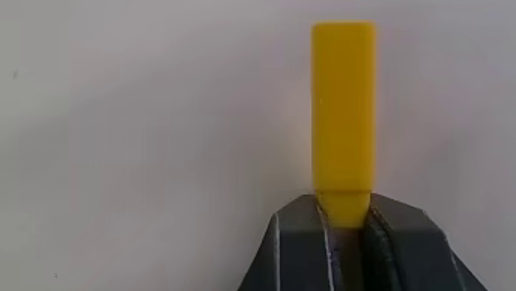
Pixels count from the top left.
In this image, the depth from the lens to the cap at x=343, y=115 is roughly 9.0 cm.
